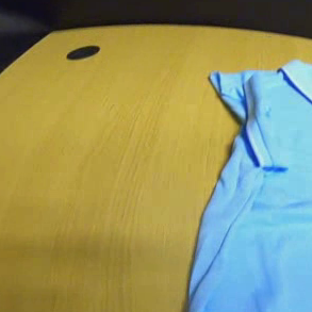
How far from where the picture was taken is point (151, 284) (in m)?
0.223

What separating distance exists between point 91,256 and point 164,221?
66 mm

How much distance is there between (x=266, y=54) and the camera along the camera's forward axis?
52.0cm

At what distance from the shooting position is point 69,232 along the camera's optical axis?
0.269 meters

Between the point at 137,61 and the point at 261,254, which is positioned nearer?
the point at 261,254

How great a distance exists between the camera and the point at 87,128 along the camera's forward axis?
0.383 metres

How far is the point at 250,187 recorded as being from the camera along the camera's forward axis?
0.276 metres

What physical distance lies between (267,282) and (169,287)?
0.070 meters

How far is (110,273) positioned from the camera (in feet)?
0.773

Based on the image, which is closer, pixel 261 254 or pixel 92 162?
pixel 261 254

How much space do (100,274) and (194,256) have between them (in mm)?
73

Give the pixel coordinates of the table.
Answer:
(26, 274)

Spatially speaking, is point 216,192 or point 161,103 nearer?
point 216,192

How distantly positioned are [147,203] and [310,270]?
0.476 feet

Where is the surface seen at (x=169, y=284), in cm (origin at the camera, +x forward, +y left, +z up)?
(22.2, -0.5, -9.7)

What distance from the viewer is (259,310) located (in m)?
0.194

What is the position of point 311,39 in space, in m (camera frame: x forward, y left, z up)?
(0.574, -0.255, 0.263)

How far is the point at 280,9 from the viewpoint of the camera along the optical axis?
1.744 feet
